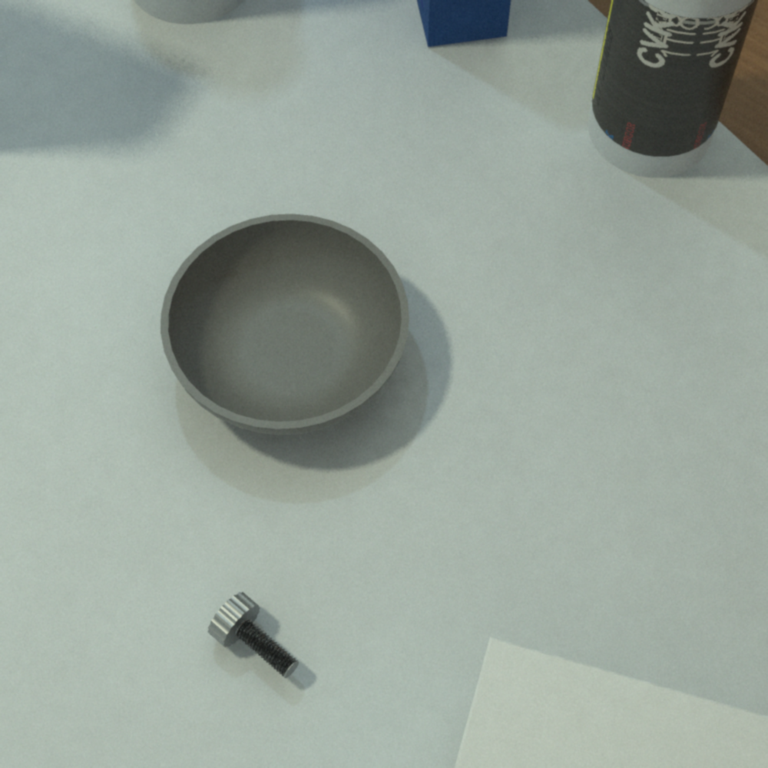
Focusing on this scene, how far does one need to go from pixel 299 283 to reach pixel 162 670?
167 millimetres

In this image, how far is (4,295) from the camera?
0.591 m

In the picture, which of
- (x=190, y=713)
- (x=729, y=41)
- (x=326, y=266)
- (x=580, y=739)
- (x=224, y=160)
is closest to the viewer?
(x=580, y=739)

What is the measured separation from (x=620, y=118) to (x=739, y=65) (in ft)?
0.299

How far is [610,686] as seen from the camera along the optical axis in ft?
1.529

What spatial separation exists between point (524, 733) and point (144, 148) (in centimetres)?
31.1

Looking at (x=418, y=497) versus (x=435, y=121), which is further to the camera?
(x=435, y=121)

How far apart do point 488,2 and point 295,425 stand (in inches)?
8.86

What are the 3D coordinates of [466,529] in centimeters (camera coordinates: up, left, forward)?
(-5.5, -3.1, 54.2)

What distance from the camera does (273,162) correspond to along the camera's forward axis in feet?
2.041

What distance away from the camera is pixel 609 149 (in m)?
0.615

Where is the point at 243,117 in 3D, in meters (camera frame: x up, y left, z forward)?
(0.118, 0.062, 0.634)

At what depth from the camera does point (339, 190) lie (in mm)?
615

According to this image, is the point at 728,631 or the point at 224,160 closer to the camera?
the point at 728,631

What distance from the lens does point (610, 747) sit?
457mm

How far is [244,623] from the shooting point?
0.512 meters

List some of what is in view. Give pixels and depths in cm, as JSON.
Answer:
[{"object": "bowl", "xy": [285, 323], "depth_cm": 58.0}]

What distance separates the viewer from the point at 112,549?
53.9cm
